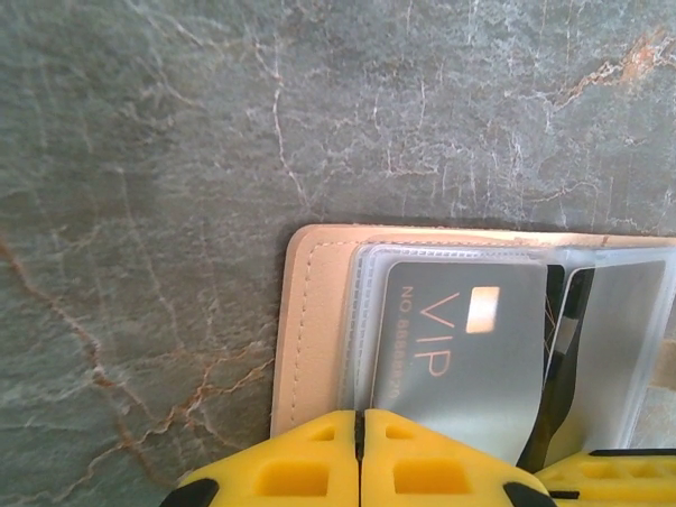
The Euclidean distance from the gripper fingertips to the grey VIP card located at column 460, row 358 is 29 millimetres.
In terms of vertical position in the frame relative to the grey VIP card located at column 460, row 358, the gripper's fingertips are further down.
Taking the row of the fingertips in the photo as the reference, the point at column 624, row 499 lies below it.
